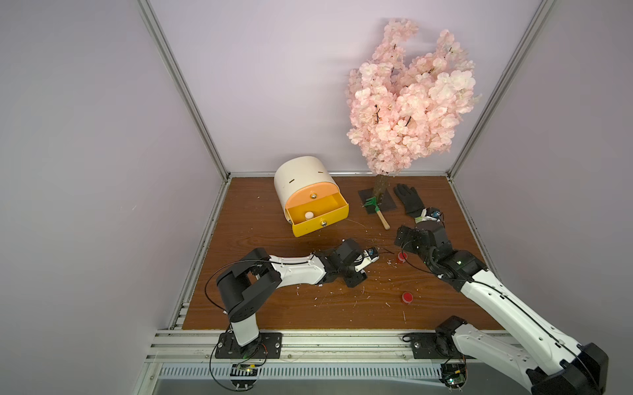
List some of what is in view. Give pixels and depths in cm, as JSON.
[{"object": "black tree base plate", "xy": [386, 203], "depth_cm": 110.5}, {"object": "red paint can", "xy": [407, 297], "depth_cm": 81.4}]
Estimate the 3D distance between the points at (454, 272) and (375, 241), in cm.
47.2
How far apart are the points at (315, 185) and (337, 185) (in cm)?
11.5
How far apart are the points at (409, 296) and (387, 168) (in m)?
0.447
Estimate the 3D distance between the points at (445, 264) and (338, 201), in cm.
50.5
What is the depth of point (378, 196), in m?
1.065
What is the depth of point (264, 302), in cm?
48.9
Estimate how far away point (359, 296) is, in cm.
84.6
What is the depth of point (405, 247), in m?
0.703
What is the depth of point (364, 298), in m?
0.844
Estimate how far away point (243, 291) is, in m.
0.469
